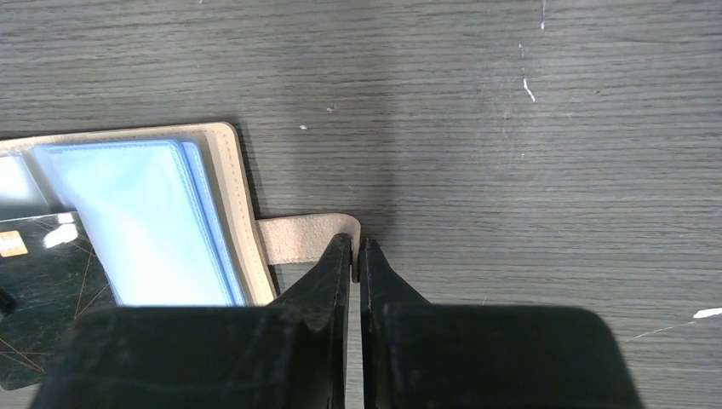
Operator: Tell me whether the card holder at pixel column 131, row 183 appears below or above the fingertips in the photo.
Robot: In the photo, the card holder at pixel column 131, row 183 is above the fingertips.
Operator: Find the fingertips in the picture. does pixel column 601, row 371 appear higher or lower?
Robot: Pixel column 601, row 371 is lower in the picture.
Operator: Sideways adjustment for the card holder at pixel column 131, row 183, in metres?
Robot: Estimate: 0.084 metres left.
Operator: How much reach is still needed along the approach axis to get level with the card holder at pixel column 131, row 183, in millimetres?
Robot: Roughly 11 millimetres ahead of the tips.
